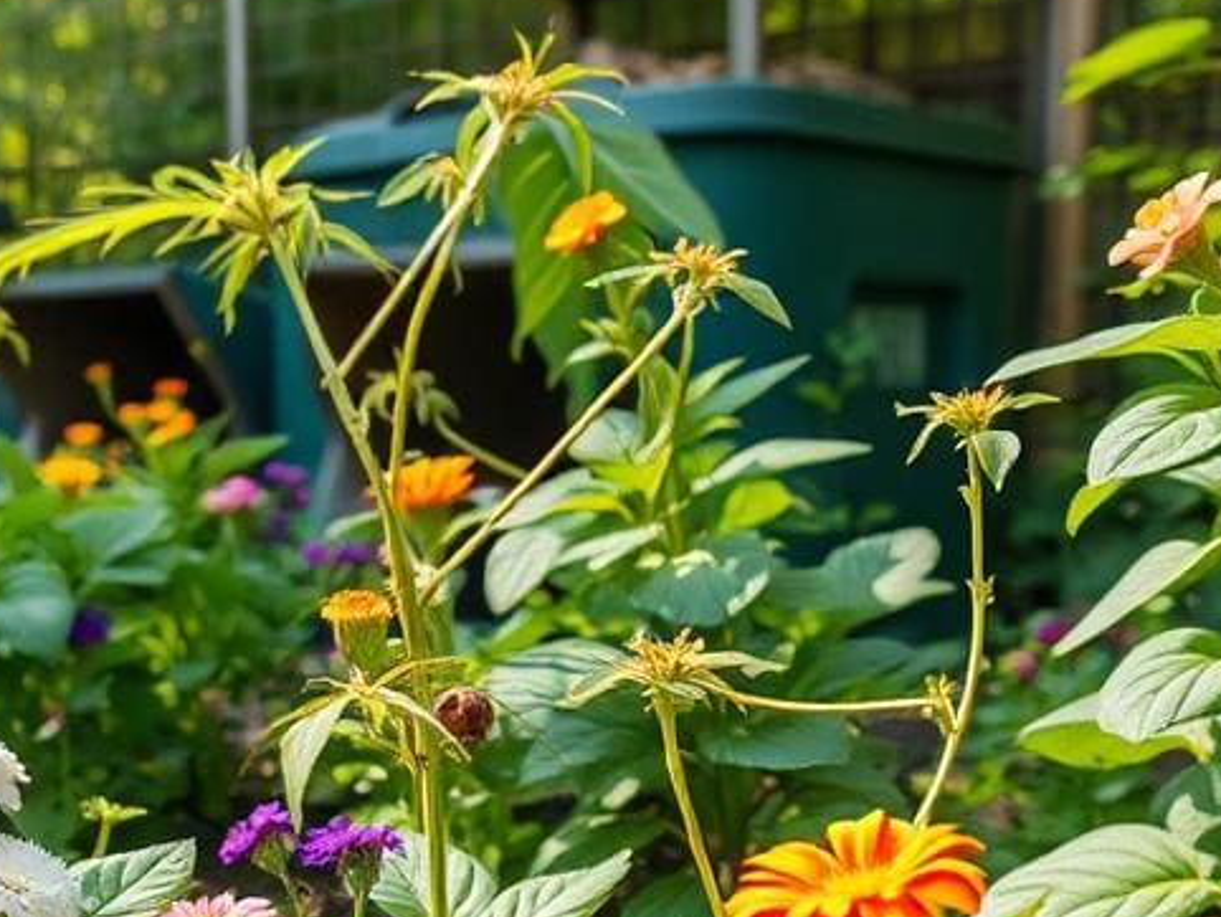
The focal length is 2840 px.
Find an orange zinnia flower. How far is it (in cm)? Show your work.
Position in the image: (857, 882)
Endpoints: (728, 903), (979, 867)
Apparent span = √((979 - 728)² + (903 - 867)²) = 254 px
Actual span ≈ 5.7 cm
Distance from the camera = focal length · actual span / apparent span = 2840 · 5.7 / 254 = 63.7 cm
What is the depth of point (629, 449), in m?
0.936
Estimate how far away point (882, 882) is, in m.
0.638
